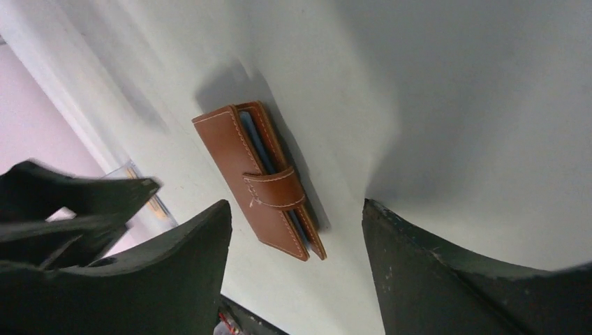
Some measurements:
how much do we shift the wrist sideways to center the fingers on the card holder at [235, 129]
No need to be exact.
3 cm left

Question for the scene: gripper goes 8 cm ahead in its facing direction — is the card holder still beyond it? True or false?
false

